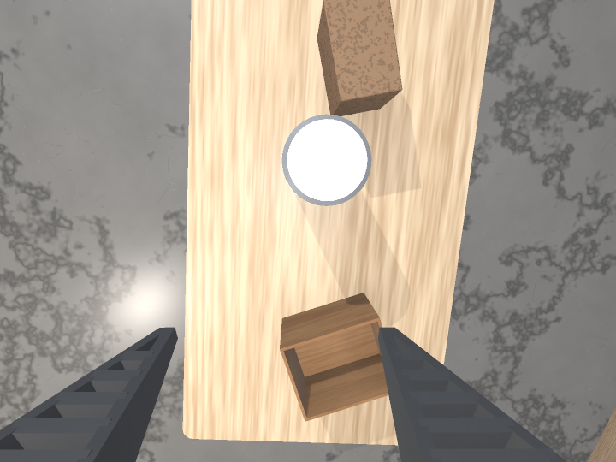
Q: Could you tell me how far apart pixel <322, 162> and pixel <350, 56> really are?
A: 10.4 cm
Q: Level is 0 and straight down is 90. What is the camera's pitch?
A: 81°
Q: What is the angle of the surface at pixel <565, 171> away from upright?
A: 90°
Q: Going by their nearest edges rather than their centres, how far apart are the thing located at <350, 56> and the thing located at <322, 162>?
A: 2.1 cm
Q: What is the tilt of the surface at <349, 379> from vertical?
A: 0°
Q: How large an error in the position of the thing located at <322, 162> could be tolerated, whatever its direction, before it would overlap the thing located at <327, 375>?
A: 11.8 cm
